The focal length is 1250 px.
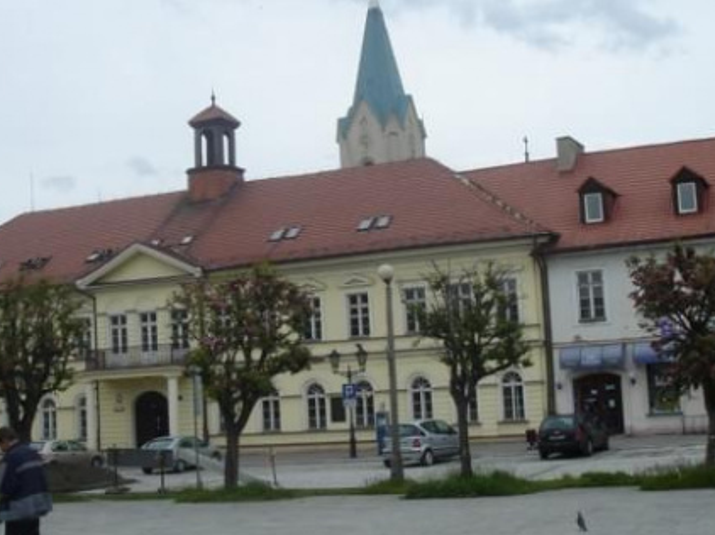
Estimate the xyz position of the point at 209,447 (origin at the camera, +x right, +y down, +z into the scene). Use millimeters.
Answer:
(-5418, 6594, 45846)

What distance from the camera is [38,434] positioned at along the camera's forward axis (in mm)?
57805

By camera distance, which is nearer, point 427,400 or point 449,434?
point 449,434

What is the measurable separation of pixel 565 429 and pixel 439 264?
39.5 feet

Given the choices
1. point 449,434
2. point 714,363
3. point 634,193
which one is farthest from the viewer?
point 634,193

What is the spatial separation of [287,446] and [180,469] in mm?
8861

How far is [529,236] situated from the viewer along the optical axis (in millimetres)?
47035

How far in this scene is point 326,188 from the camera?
55.6m

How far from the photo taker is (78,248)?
59761 millimetres

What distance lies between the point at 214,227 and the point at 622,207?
60.5 ft

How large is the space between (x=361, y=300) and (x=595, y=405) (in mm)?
10266

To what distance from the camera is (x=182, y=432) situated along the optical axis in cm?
5308

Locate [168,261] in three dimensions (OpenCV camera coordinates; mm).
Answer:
(-8041, -253, 53348)

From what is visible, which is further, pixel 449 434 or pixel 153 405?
pixel 153 405

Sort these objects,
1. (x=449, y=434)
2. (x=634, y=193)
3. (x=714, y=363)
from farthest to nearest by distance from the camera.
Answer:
1. (x=634, y=193)
2. (x=449, y=434)
3. (x=714, y=363)

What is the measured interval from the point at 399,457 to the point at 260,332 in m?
4.29

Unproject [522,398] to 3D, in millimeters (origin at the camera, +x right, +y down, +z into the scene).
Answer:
(6268, 4982, 47489)

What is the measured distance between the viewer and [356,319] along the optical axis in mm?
50800

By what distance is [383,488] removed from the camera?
25953mm

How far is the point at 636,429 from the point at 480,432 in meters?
5.89

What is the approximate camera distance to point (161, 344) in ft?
178

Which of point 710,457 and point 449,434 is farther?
point 449,434

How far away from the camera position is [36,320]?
34178 millimetres
